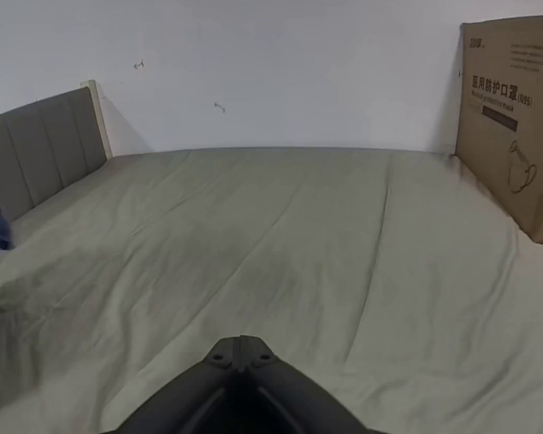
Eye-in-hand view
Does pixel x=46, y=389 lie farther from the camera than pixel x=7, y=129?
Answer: no
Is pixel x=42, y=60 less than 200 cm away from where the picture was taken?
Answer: yes
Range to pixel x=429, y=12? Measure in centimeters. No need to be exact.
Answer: 80 cm
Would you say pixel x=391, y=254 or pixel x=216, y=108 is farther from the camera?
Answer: pixel x=216, y=108
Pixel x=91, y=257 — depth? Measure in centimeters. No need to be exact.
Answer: 54 cm
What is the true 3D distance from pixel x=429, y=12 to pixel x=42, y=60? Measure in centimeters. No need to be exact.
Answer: 174 cm
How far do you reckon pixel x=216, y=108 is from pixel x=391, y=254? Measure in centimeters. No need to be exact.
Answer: 89 cm
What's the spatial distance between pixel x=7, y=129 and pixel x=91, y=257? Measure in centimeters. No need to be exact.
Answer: 64 cm
